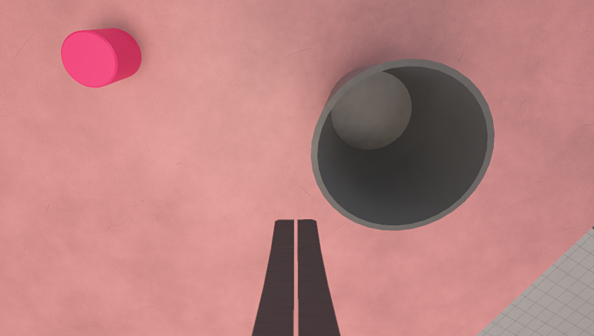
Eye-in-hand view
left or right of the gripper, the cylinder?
left
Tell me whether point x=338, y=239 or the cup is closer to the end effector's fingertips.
the cup
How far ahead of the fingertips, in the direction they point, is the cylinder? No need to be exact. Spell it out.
ten centimetres
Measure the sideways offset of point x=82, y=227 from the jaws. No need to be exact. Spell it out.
left by sixteen centimetres
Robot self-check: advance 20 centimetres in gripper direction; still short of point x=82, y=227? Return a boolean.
false
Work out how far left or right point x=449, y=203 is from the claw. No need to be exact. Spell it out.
right by eight centimetres
